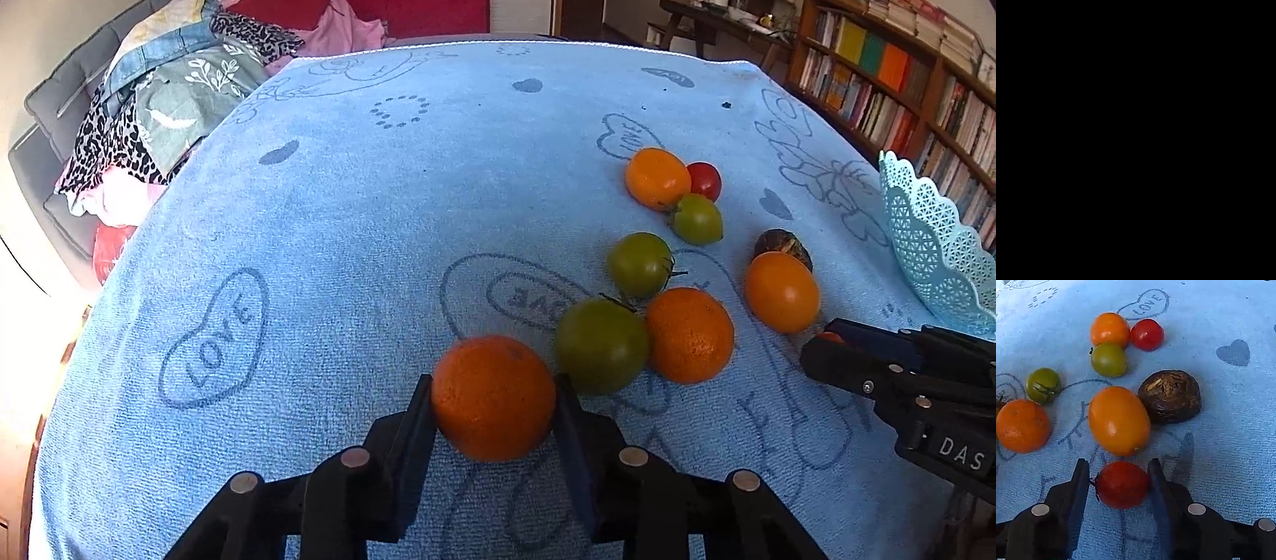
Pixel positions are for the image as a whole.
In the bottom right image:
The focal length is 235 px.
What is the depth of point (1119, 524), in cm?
11.8
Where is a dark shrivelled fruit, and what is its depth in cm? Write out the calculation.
Position in the image: (1170, 396)
Edges: (1158, 371), (1184, 421)
Size in pixels = √((1184 - 1158)² + (421 - 371)²) = 56 px
Actual size ≈ 3.6 cm
Depth = focal length × actual size / size in pixels = 235 × 3.6 / 56 = 15.1 cm
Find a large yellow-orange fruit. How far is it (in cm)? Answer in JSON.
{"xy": [1119, 421], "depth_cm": 12.7}
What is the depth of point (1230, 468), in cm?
12.3
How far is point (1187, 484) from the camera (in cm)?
12.4
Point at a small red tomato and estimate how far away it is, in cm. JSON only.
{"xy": [1122, 484], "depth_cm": 10.8}
